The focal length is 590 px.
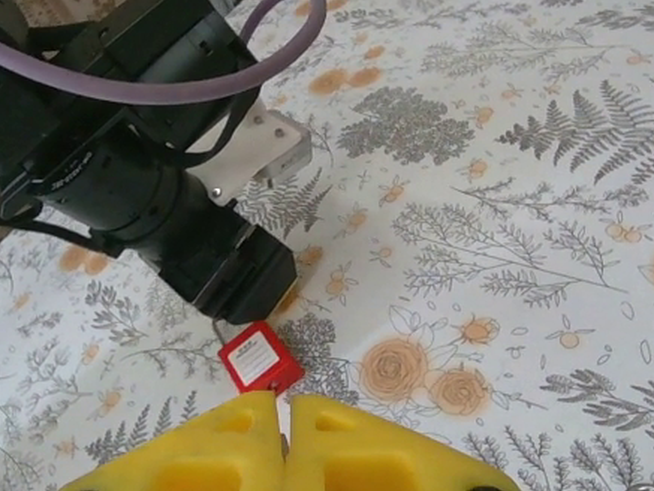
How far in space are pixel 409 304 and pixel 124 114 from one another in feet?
0.70

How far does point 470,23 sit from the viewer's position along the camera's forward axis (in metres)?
0.55

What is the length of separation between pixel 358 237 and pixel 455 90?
0.535 feet

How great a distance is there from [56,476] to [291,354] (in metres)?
0.19

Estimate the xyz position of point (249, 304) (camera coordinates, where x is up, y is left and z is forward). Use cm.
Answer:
(-3.6, 4.9, 36.5)

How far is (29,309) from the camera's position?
21.17 inches

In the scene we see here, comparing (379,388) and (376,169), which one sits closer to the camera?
(379,388)

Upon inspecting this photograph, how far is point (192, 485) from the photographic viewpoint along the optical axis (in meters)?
0.07

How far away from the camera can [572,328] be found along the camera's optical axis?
33.1 cm

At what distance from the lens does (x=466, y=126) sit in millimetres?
463

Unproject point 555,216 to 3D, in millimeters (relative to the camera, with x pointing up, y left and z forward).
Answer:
(19, -144, 380)

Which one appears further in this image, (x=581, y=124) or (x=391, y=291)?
(x=581, y=124)

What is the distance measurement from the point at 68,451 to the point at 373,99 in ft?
1.25

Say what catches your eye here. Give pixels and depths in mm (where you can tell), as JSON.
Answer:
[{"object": "floral tabletop", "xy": [570, 289], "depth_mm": 346}, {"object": "purple cable", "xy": [92, 81]}]

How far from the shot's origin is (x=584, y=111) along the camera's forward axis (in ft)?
1.40

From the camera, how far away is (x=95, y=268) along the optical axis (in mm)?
537

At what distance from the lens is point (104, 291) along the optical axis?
0.51 m

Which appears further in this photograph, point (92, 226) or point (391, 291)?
point (391, 291)
